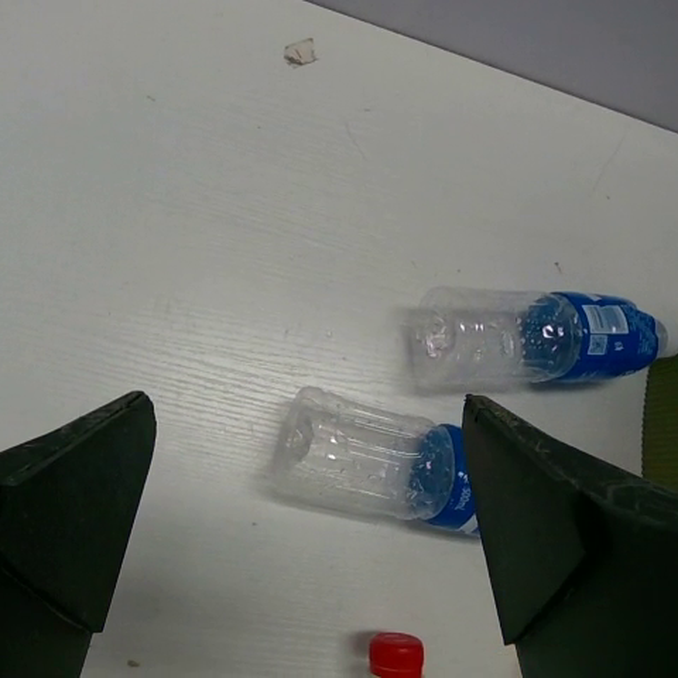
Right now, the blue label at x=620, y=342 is 11.7 inches from the gripper tips.
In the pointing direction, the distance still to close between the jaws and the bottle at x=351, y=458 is 3.6 inches.
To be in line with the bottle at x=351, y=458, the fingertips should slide 0.8 inches right.
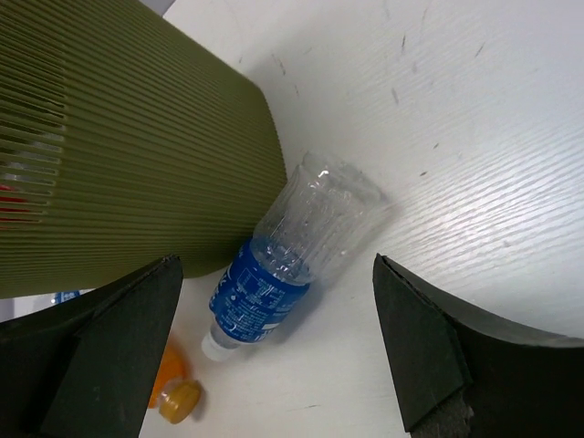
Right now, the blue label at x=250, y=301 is 5.5 inches from the gripper tips.
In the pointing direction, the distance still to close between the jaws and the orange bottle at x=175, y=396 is 0.4 inches.
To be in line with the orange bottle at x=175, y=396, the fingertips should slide 4.5 inches left.
